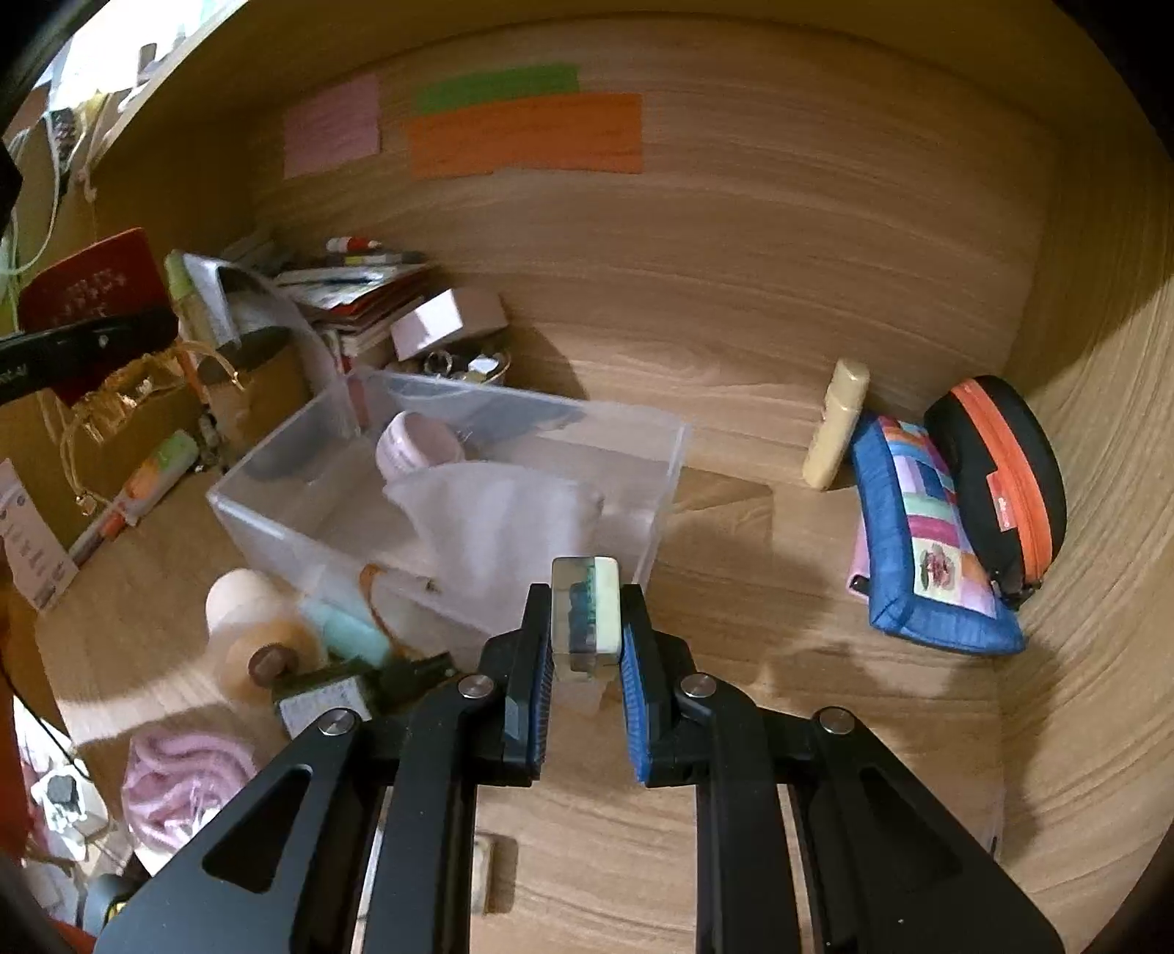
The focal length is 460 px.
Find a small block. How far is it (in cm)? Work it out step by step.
Location: (588, 617)
Opposite edges: (551, 618), (621, 618)
Span in pixels = 621 - 551 = 70 px
Real span ~ 1.6 cm
Depth = focal length * real span / span in pixels = 460 * 1.6 / 70 = 10.5 cm
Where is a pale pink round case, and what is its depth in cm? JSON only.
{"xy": [415, 448], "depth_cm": 27.2}
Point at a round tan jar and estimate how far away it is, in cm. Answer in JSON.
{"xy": [257, 639], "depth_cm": 16.5}
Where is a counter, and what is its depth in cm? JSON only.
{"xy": [808, 588], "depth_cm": 25.5}
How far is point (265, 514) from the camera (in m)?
0.253
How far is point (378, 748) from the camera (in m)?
0.063
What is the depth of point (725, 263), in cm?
28.9
